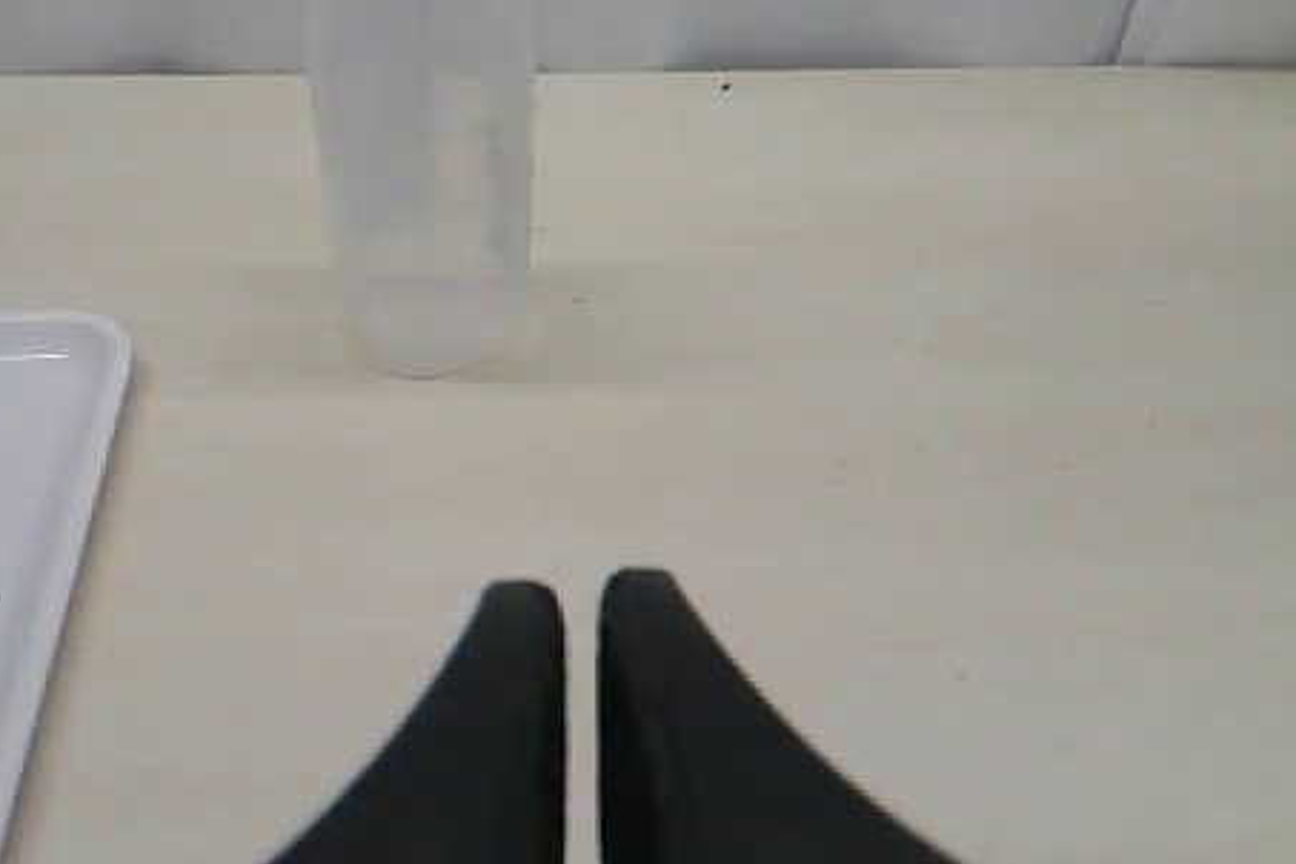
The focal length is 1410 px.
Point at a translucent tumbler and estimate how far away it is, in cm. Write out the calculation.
Position in the image: (424, 118)
Edges: (311, 87), (534, 98)
Apparent span = √((534 - 311)² + (98 - 87)²) = 223 px
Actual span ≈ 7.2 cm
Distance from the camera = focal length × actual span / apparent span = 1410 × 7.2 / 223 = 45.5 cm
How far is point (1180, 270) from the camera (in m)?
0.564
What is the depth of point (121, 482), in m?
0.451
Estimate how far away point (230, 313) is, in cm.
53.6
